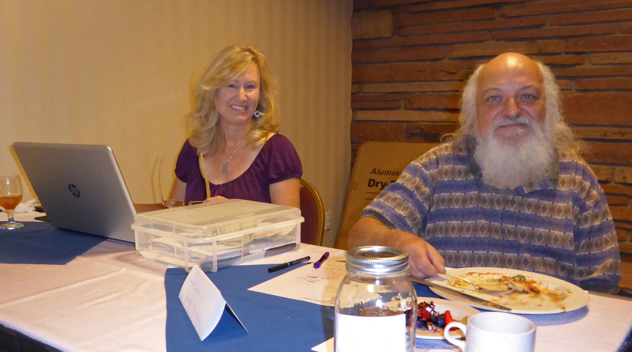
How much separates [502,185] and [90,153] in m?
1.25

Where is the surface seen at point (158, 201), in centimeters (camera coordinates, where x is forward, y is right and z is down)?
(251, -79, 13)

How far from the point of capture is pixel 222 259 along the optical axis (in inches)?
46.7

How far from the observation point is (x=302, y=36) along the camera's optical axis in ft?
10.7

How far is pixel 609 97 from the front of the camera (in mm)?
2748

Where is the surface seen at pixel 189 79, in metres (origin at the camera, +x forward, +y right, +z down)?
(2.55, -0.65, -0.49)

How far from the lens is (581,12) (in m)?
2.81

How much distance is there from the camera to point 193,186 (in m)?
2.15

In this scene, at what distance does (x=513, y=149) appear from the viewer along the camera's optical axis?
1.70m

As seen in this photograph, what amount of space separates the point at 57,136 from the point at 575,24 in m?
2.75

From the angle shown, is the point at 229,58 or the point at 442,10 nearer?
the point at 229,58

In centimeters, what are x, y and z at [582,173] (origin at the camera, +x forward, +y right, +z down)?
(161, 86, -1)

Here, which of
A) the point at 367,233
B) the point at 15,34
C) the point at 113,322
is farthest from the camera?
the point at 15,34

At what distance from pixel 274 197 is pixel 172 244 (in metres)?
0.85

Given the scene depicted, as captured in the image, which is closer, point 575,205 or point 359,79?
point 575,205

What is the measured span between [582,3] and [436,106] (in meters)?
1.00

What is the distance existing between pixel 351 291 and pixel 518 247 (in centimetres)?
118

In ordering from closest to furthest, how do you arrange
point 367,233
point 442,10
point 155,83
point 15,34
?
point 367,233 < point 15,34 < point 155,83 < point 442,10

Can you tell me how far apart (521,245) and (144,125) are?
1.73m

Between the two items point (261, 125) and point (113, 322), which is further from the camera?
point (261, 125)

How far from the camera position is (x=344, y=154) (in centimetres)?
377

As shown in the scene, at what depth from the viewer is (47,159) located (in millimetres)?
1402

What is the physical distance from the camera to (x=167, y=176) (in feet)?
8.32
